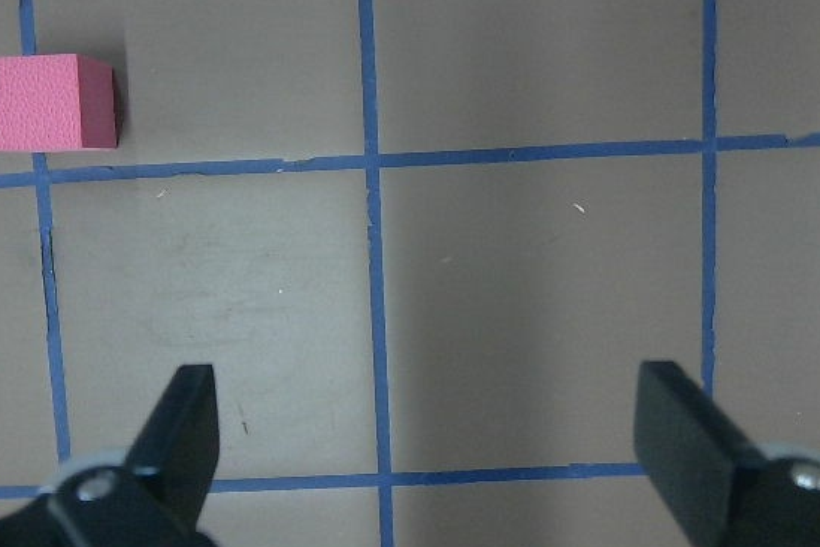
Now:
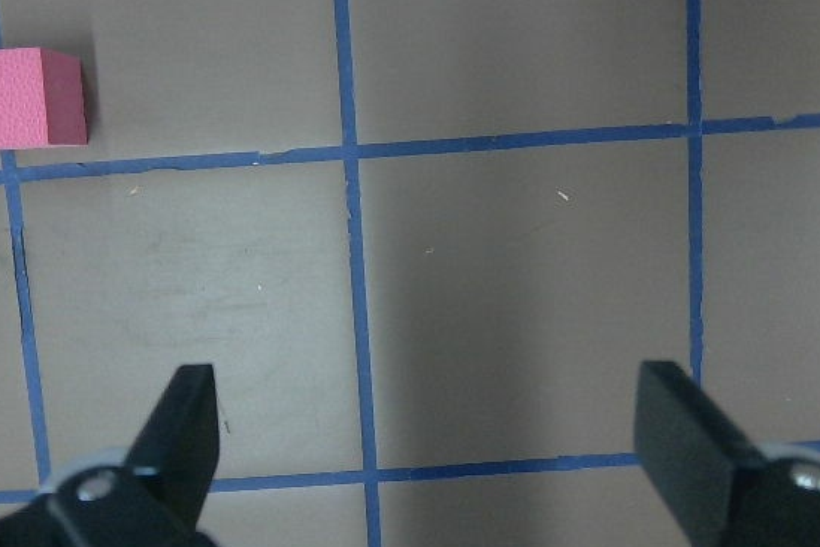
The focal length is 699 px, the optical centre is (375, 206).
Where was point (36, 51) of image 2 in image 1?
[73, 57]
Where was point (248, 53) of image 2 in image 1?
[275, 63]
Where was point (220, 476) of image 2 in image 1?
[232, 476]
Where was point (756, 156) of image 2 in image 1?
[769, 172]
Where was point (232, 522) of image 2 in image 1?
[245, 522]
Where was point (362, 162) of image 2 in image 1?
[383, 171]
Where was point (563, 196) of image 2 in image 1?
[580, 208]
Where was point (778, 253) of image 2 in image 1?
[790, 268]
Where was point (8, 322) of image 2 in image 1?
[34, 320]
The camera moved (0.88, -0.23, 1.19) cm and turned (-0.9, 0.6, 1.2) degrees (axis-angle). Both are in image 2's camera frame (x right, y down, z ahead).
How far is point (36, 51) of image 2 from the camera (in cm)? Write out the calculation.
In image 1: (73, 57)
Lens distortion: small
Without the rotation = (73, 57) rotated by (0.9, -0.6, -1.2) degrees = (60, 51)
Parallax in x = 60 - 36 = 24 px
Pixels from centre = 60 - 375 = -315 px
Depth = (focal length * move right - pixels from centre * move ahead) / parallax = (699 * 0.88 - (-315) * 1.19) / 24 = (615.12 - (-374.85)) / 24 = 989.97 / 24 = 41.2 cm
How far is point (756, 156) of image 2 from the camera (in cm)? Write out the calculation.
In image 1: (769, 172)
Lens distortion: small
Without the rotation = (769, 172) rotated by (0.9, -0.6, -1.2) degrees = (759, 153)
Parallax in x = 759 - 756 = 3 px, too small to triangulate
Estimated depth ≈ 48.4 cm
